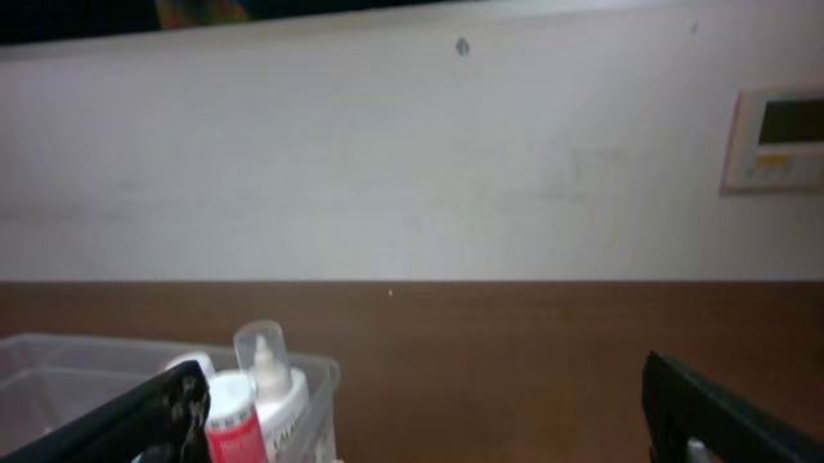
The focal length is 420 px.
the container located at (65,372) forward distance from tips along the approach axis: 20.9 cm
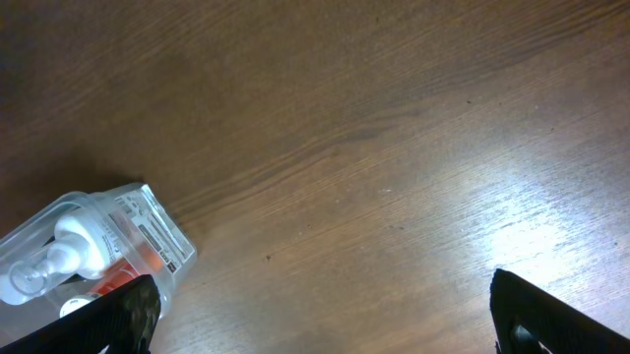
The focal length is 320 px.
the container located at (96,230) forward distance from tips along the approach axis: 14.5 cm
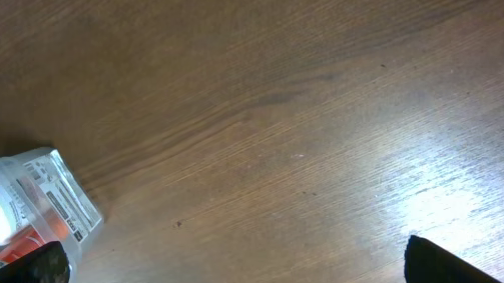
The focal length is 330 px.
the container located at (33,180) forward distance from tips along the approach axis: 17.6 cm
